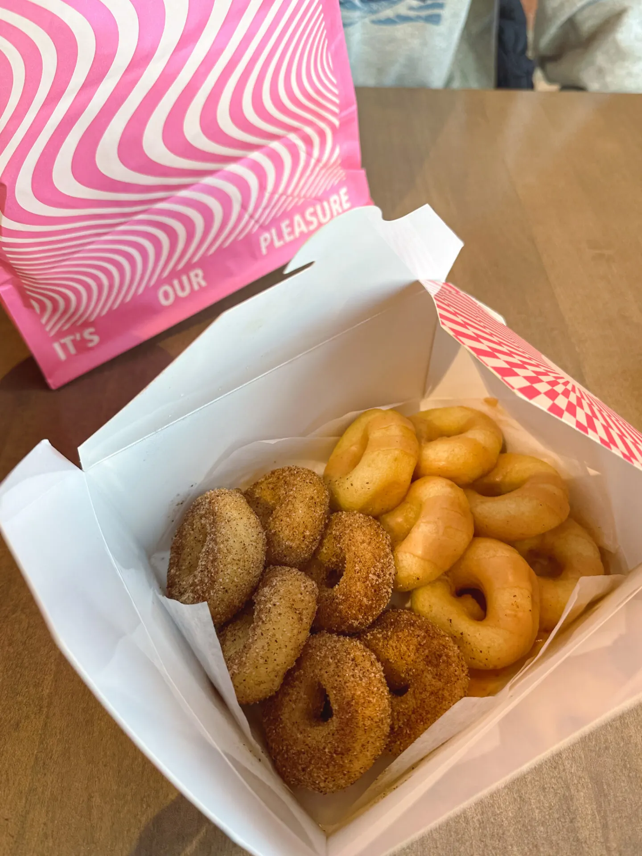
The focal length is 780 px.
Distance from camera to the open box flap located at (281, 318): does it exceed 6.8 inches?
1: Yes
2: No
1: Yes
Estimate the distance that separates the box side panel located at (272, 412) and the open box flap located at (281, 318).
1: 2.0 inches
2: 1.1 inches
3: 3.5 inches
1: 2.0 inches
How far off is the surface at (459, 668) from whoever took this picture?
1: 17.6 inches
2: 4.1 inches
3: 6.6 inches
4: 10.8 inches
4: 10.8 inches
what depth is the surface at (417, 269) at
1: 20.2 inches
2: 12.1 inches
2: 12.1 inches
How far is the box side panel located at (272, 412) from where the picture was taken?
1: 25.9 inches
2: 12.9 inches
3: 51.8 inches
4: 6.4 inches
2: 12.9 inches
